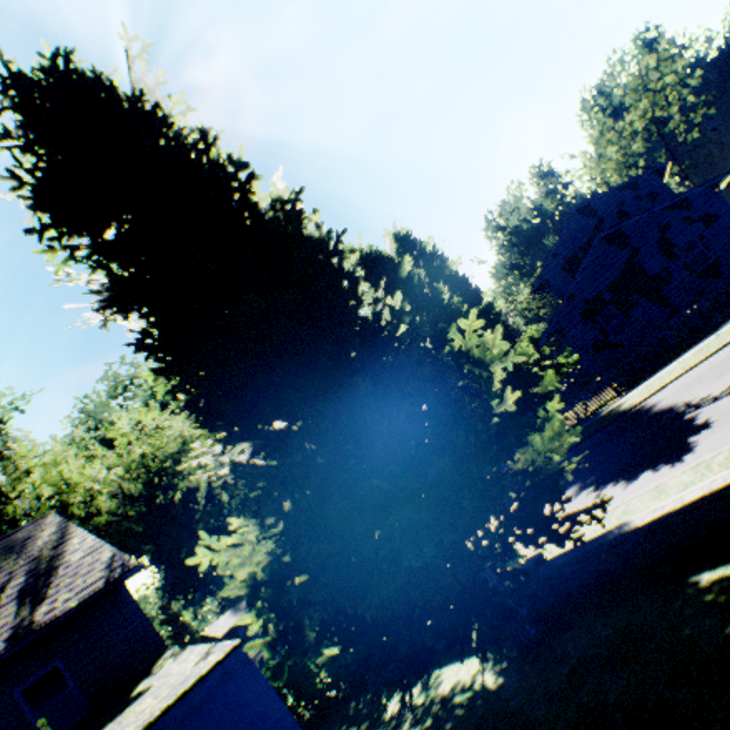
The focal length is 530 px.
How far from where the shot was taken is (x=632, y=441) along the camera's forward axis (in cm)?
1587

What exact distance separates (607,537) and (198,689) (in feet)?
27.9

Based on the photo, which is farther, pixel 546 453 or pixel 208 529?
pixel 208 529

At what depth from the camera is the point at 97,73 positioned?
10.9 metres

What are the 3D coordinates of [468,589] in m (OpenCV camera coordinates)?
(1.86, 3.94, 9.43)

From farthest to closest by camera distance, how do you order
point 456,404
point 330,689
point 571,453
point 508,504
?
point 571,453 > point 330,689 > point 508,504 > point 456,404

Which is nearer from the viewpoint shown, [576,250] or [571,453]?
[571,453]

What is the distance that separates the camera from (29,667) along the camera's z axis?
575 inches

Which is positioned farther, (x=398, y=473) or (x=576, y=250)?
(x=576, y=250)

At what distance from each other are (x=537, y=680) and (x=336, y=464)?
466 cm

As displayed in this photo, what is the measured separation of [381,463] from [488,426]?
7.69 ft

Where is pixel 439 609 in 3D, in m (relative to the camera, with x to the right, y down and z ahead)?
(1.22, 3.81, 8.45)

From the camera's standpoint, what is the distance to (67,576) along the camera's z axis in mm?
16886

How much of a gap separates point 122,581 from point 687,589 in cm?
1459

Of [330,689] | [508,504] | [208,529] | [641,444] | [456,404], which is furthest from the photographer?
[208,529]

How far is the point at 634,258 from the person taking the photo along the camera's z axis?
2566 centimetres

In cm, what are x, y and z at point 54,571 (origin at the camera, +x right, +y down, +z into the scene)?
(-915, 611, 1734)

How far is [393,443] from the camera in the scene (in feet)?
31.7

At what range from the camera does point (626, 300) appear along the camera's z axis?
26.2 m

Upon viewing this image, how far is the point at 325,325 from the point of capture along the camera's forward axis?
9.82 meters

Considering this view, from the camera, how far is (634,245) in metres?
25.5

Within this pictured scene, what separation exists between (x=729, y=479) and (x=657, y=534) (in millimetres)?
1564

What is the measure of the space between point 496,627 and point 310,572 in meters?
2.96
